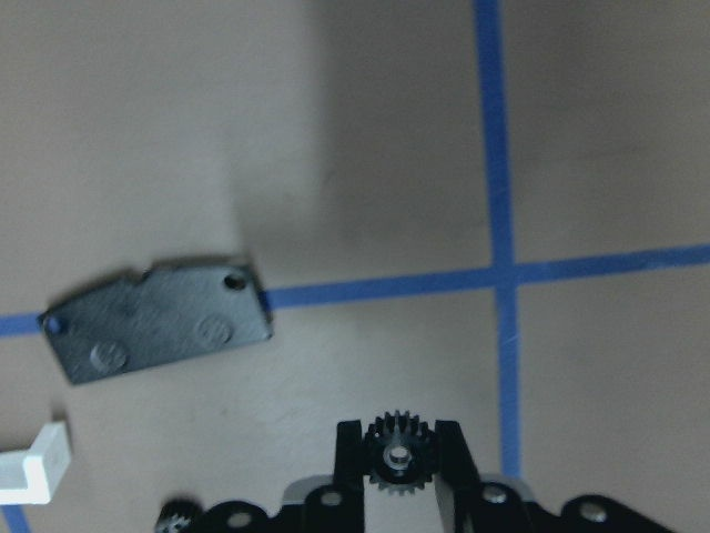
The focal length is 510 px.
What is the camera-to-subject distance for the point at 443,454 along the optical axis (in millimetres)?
135

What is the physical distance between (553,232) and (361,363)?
10.2cm

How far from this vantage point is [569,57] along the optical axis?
0.657 ft

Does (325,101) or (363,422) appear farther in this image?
(363,422)

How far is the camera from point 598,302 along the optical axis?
233mm

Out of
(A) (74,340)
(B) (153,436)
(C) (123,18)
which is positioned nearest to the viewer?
(C) (123,18)

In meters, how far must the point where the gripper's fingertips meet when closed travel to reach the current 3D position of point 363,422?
0.085

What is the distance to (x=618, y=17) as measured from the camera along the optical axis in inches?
7.76

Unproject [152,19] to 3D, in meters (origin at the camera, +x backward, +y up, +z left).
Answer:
(-0.186, 0.090, 0.075)

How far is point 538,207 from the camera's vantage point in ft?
0.713

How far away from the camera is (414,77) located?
0.651 ft

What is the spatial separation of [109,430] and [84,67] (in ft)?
0.513

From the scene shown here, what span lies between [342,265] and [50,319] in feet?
0.396

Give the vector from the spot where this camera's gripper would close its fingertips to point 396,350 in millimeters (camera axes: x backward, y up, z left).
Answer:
(-73, 20, -5)

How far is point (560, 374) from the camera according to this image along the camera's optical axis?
0.243 meters

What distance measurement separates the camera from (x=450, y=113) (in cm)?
20.4

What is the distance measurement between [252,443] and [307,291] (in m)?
0.081

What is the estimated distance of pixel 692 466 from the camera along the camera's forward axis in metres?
0.266

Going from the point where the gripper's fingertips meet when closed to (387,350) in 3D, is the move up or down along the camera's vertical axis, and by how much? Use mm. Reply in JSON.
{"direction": "up", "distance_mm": 20}

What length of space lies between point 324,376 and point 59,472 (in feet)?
0.403

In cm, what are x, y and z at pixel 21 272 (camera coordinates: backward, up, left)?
(-21.1, -0.2, 13.8)

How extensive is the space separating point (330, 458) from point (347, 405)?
0.097ft

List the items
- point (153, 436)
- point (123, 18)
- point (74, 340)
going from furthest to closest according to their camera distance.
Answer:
point (153, 436) → point (74, 340) → point (123, 18)

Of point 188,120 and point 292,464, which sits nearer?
point 188,120

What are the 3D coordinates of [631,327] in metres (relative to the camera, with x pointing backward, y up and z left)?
(-0.238, -0.027, -0.127)

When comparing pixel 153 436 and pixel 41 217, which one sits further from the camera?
pixel 153 436

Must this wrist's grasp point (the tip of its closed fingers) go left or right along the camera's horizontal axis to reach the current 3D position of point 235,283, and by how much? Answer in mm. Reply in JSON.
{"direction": "left", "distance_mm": 63}
